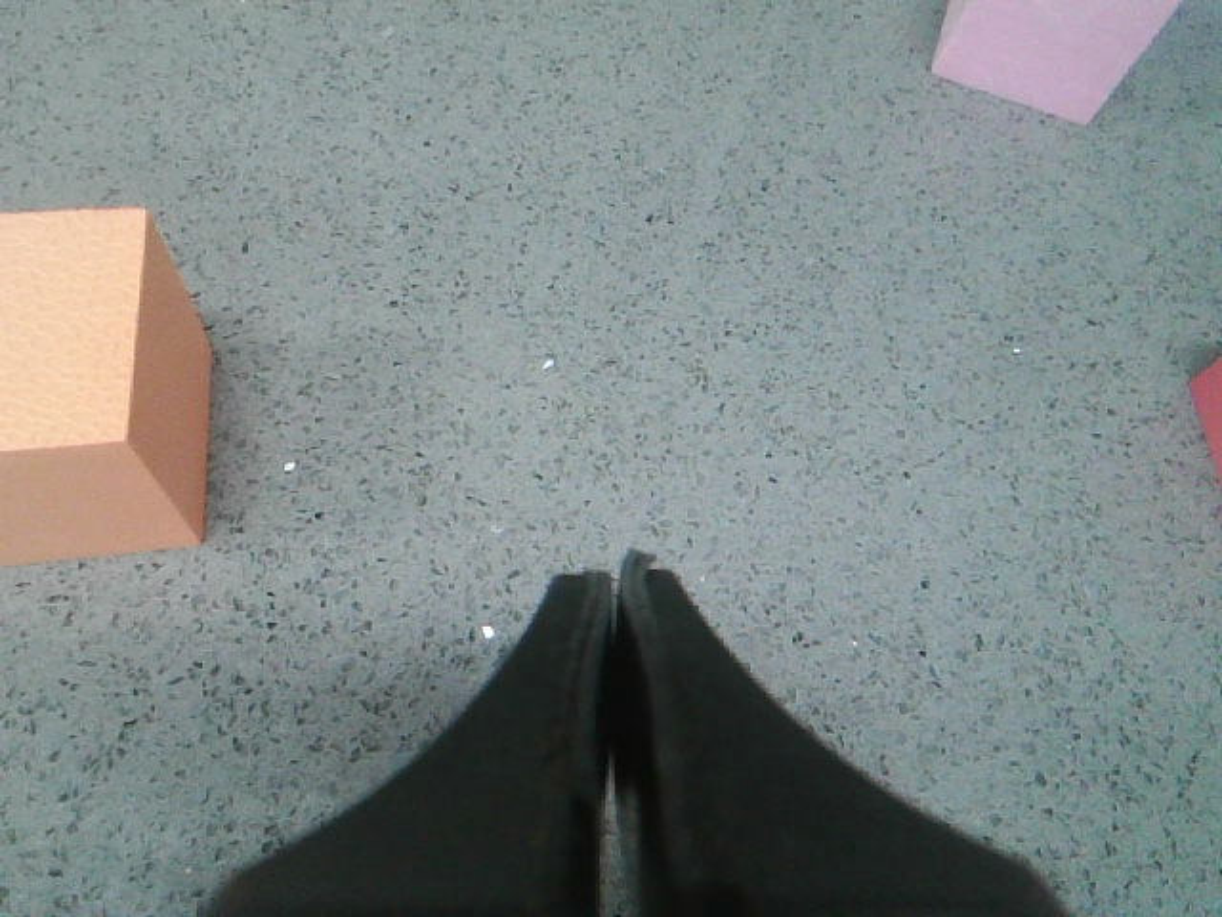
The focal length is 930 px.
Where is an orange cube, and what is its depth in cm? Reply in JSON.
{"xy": [104, 342], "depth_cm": 19.8}
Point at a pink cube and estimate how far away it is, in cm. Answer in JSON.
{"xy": [1051, 56], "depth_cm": 34.0}
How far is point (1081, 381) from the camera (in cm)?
30.0
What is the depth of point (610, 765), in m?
0.111
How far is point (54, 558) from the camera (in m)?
0.234
